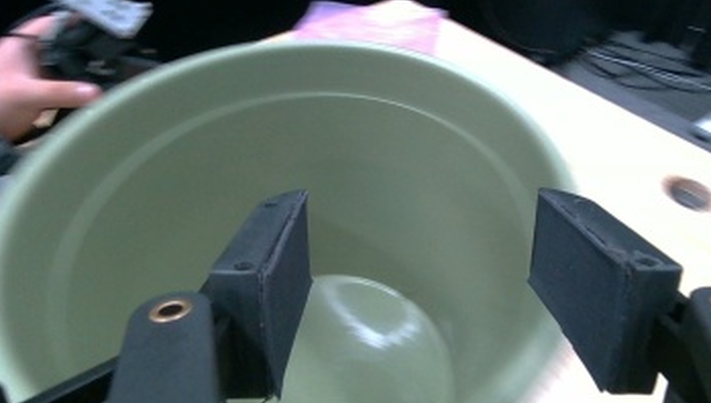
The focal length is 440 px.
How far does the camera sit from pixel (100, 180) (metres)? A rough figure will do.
Around 0.20 m.

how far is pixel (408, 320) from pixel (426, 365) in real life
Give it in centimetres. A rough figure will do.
That's roughly 3 cm.

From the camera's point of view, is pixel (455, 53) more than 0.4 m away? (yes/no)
Yes.

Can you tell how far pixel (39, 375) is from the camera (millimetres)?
About 133 mm.

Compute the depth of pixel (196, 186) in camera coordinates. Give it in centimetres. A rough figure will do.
Depth: 24 cm.

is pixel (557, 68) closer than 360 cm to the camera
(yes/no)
Yes.

